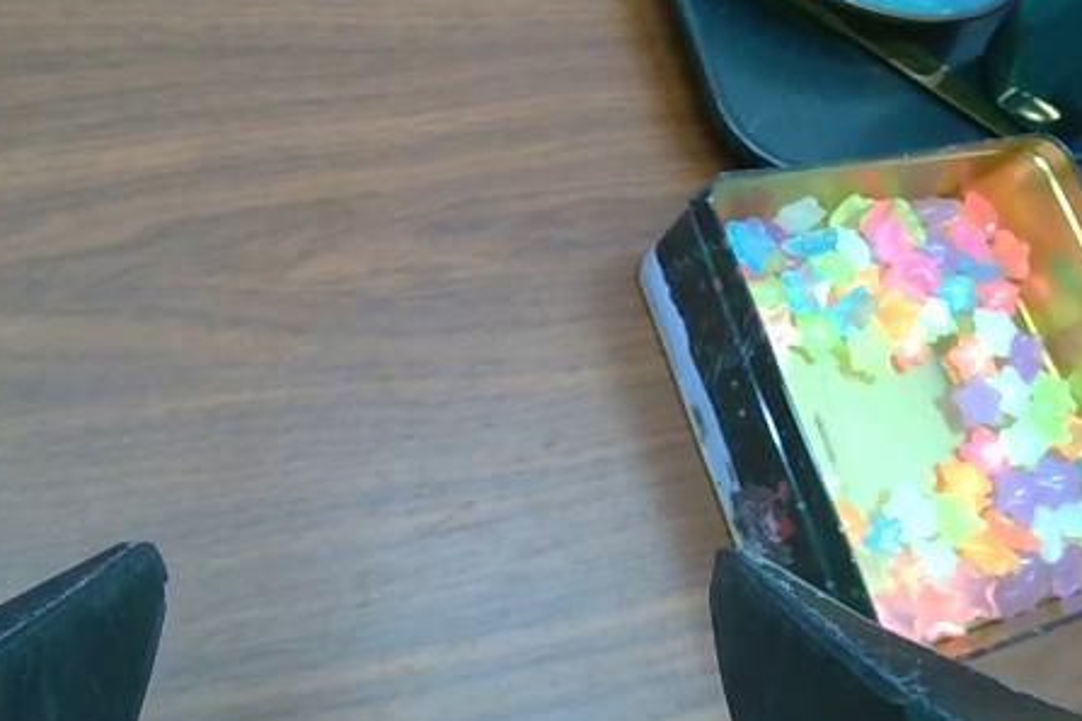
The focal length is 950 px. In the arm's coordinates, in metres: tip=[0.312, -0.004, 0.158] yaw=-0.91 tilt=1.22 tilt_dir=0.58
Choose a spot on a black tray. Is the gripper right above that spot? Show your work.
Black tray: pixel (797, 95)
Going straight down, the gripper lands at: (338, 666)
Gap right in the picture ≈ 0.184 m
Gap up in the picture ≈ 0.246 m
Picture right, in the arm's axes = (cos(yaw), sin(yaw)) = (cos(-0.91), sin(-0.91)) = (0.614, -0.790)
Picture up, in the arm's axes = (-sin(yaw), cos(yaw)) = (0.790, 0.614)
Move = gap right * picture right + gap up * picture up = 0.184 * (0.614, -0.790) + 0.246 * (0.790, 0.614) = (0.307, 0.006) m
Target = tip + move = (0.312, -0.004) + (0.307, 0.006) = (0.619, 0.002) m
Distance to move = sqrt(0.307^2 + 0.006^2) = 0.307 m
Lined up (within 0.02 m)? 0.307 >= 0.02, so no
